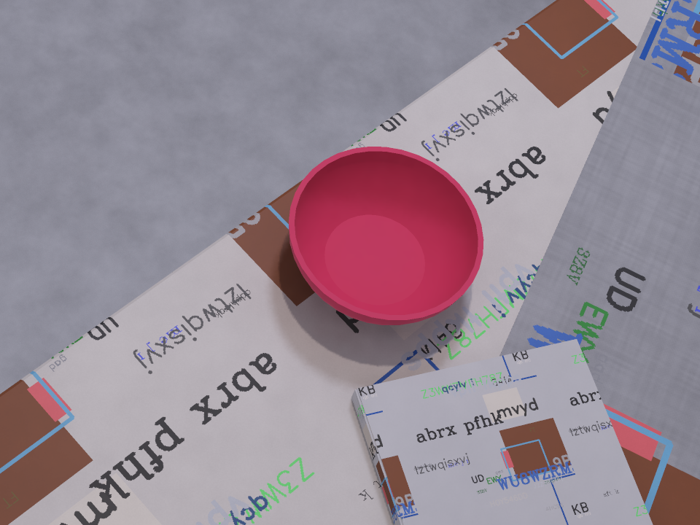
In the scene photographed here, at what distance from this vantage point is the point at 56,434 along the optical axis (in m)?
0.75

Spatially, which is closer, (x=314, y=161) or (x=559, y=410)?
(x=559, y=410)

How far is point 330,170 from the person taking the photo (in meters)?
0.82

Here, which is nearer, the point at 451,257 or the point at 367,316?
the point at 367,316

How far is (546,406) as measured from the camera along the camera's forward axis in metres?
0.80

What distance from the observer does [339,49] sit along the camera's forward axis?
199.9 cm

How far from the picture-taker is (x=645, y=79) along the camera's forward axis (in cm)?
92.8

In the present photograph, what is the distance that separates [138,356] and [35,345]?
3.203 ft

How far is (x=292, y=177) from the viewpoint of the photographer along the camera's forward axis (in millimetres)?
1893

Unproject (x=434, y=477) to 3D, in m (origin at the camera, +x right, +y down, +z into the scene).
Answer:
(0.042, 0.107, 0.767)

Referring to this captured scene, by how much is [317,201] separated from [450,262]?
0.08m

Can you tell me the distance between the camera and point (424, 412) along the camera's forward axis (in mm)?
783

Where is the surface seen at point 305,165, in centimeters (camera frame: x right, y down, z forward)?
(-5.5, -12.0, 190.5)

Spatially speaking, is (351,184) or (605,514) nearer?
(605,514)

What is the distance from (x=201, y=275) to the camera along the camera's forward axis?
80.9 centimetres

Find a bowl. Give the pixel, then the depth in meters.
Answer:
(385, 235), 0.837 meters

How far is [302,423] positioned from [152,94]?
1190 mm

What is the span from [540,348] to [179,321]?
0.19m
